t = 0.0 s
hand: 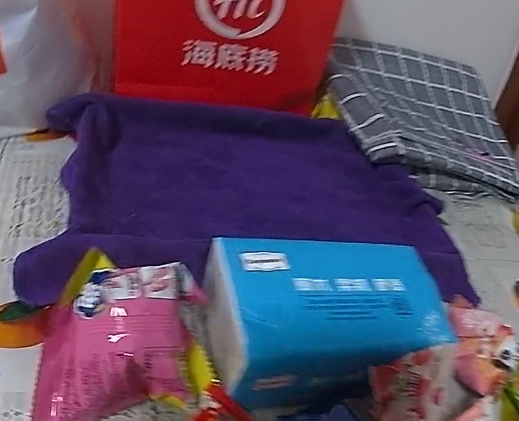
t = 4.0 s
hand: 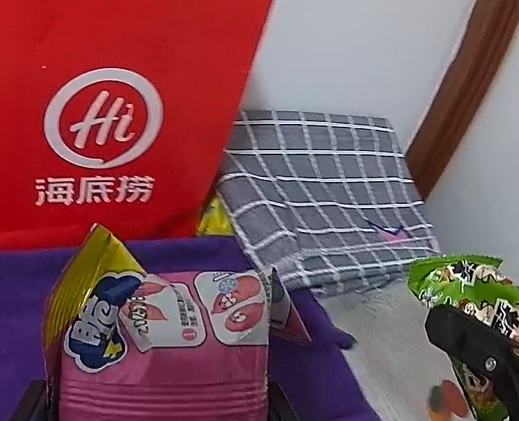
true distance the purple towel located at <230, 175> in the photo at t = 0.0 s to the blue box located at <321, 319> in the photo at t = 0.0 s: 20.6 cm
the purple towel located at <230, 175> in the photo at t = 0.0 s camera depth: 39.8 cm
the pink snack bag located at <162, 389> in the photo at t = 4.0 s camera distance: 8.5 cm
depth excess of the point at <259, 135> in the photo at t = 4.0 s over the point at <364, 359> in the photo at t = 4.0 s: 9.0 cm
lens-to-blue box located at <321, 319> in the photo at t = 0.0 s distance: 22.3 cm
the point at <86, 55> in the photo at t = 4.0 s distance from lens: 24.2 cm
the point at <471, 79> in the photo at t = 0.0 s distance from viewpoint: 62.5 cm
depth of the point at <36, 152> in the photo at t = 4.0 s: 26.9 cm
